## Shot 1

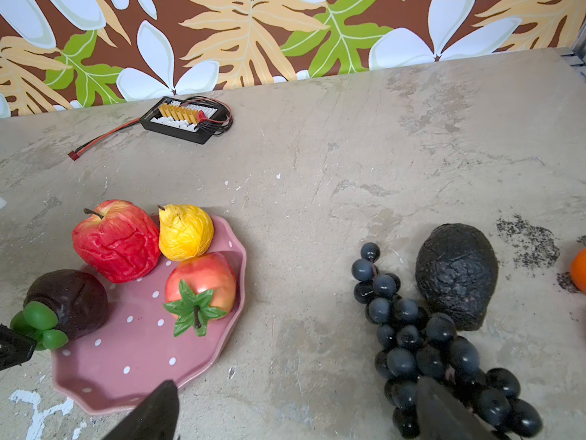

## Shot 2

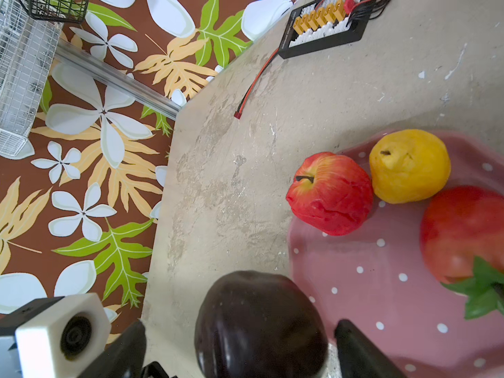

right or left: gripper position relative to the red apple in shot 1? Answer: right
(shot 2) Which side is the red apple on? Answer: right
